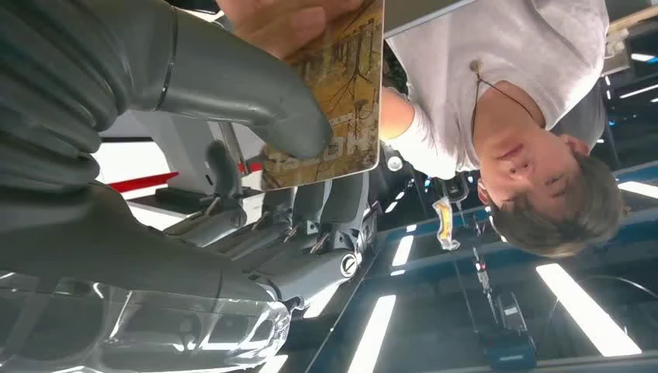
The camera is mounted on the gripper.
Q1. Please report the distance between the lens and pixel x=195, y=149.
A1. About 134 cm from the camera.

